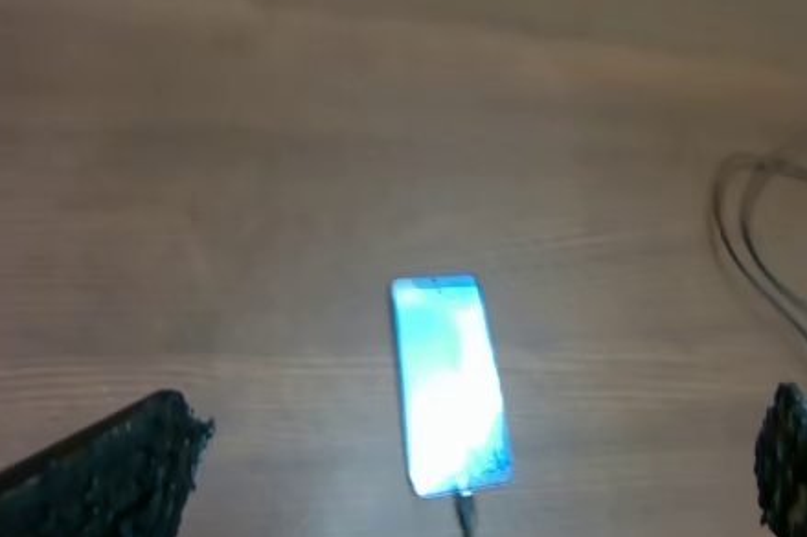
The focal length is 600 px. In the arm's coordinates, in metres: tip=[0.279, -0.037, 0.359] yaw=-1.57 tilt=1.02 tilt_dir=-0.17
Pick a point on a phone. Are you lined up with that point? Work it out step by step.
Phone: pixel (451, 385)
Spot straight below the gripper: (337, 533)
Offset right in the picture ≈ 0.072 m
Offset up in the picture ≈ 0.103 m
Picture right, in the arm's axes = (cos(yaw), sin(yaw)) = (cos(-1.57), sin(-1.57)) = (0.001, -1.000)
Picture up, in the arm's axes = (-sin(yaw), cos(yaw)) = (1.000, 0.001)
Move = offset right * picture right + offset up * picture up = 0.072 * (0.001, -1.000) + 0.103 * (1.000, 0.001) = (0.103, -0.072) m
New position = tip + move = (0.279, -0.037) + (0.103, -0.072) = (0.382, -0.109) m
Length of the move = sqrt(0.103^2 + (-0.072)^2) = 0.126 m
Lined up (within 0.02 m)? 0.126 >= 0.02, so no
